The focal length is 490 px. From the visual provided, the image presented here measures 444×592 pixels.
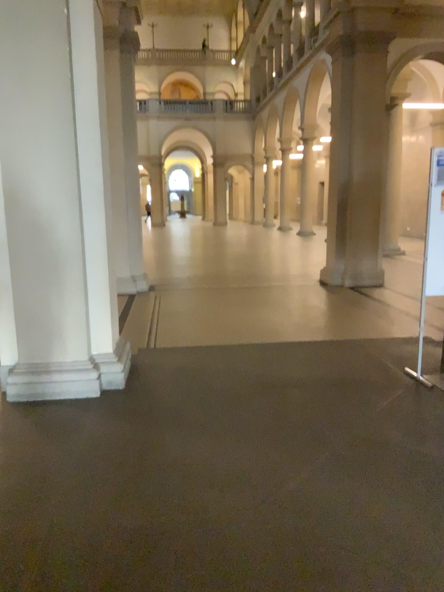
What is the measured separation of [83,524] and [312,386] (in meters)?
2.29

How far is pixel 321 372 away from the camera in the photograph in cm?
445

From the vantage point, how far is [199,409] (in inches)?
146

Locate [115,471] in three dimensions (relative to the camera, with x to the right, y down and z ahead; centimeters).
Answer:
(-61, 106, 285)

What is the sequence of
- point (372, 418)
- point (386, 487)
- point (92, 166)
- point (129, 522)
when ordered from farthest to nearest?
point (92, 166) > point (372, 418) > point (386, 487) > point (129, 522)

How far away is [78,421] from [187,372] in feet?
4.00

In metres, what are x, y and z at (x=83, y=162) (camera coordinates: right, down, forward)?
(-1.08, -1.00, 3.85)

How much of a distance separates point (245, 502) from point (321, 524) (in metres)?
0.41

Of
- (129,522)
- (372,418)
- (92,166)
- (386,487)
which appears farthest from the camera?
(92,166)

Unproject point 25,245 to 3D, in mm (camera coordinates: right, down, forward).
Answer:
(-1518, -344, 3822)

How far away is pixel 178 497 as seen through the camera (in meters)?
2.61

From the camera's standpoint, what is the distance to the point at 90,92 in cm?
387

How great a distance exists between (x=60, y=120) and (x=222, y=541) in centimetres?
310

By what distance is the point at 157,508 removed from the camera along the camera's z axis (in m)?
2.51

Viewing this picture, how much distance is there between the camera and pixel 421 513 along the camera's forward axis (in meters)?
2.44

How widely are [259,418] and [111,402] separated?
1.17m

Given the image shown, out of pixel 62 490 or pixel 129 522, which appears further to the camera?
pixel 62 490

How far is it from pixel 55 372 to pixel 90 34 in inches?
106

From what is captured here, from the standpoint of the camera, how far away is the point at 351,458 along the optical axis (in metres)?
2.97

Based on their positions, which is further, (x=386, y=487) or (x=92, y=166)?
(x=92, y=166)

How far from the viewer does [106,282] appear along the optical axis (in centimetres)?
426

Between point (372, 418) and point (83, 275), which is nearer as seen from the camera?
point (372, 418)

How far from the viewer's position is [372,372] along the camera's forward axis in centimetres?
443
